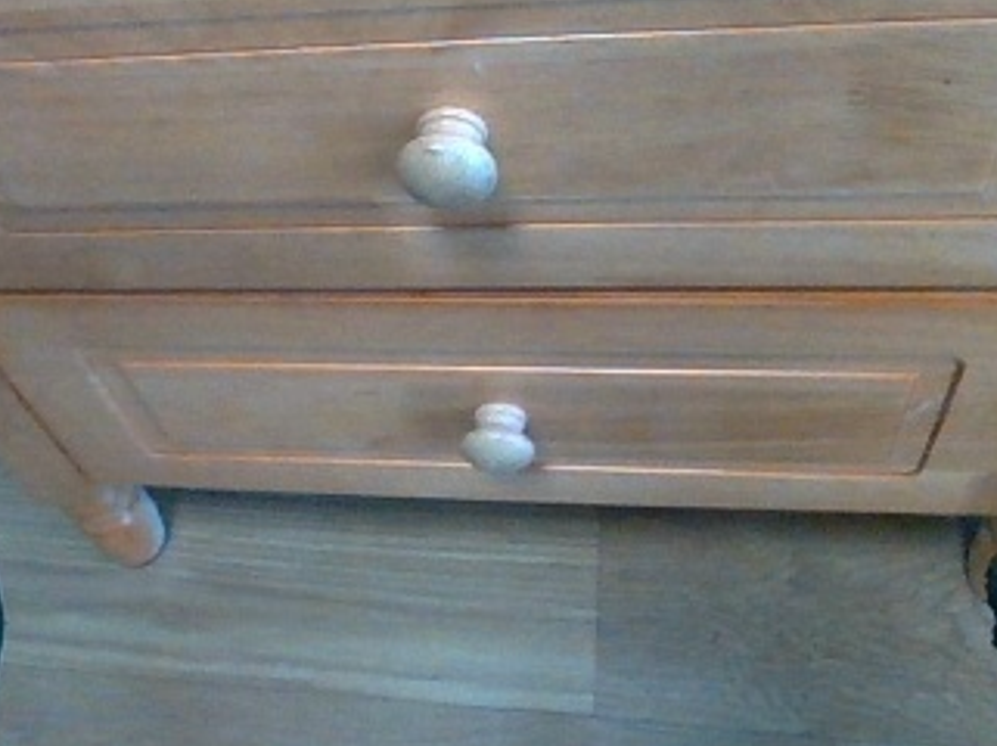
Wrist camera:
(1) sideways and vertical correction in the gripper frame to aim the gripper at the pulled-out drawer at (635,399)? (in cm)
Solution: Move 7.7 centimeters right and 17.4 centimeters down.
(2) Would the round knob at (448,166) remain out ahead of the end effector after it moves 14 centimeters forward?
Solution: yep
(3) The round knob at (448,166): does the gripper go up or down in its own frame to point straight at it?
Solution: It's down.
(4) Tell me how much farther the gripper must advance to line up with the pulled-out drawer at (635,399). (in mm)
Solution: Around 276 millimeters forward.
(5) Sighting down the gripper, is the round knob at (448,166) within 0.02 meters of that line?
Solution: nope
